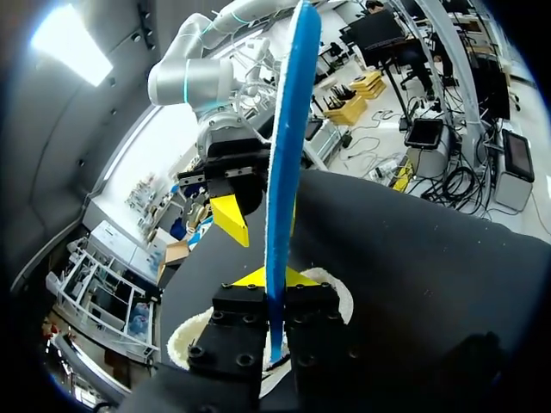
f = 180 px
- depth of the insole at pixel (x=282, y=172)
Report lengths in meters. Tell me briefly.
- Its depth is about 0.06 m.
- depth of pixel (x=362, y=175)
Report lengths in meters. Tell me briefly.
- Its depth is about 1.33 m.
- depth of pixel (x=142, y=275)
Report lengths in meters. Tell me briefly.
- Its depth is about 2.70 m.
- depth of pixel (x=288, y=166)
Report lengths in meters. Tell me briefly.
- Its depth is about 0.06 m.
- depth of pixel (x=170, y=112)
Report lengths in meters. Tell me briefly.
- Its depth is about 3.52 m.
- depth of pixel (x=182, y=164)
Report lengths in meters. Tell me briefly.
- Its depth is about 4.05 m.
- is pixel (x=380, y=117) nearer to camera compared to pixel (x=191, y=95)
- no
